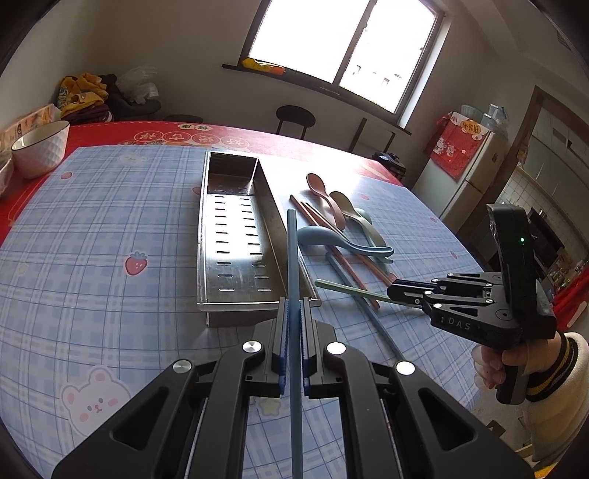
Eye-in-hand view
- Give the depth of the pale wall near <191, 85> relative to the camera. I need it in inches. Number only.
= 36.9
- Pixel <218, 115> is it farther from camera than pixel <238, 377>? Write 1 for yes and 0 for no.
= 1
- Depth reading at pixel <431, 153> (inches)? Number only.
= 65.4
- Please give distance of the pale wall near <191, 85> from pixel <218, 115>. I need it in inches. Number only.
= 10.3
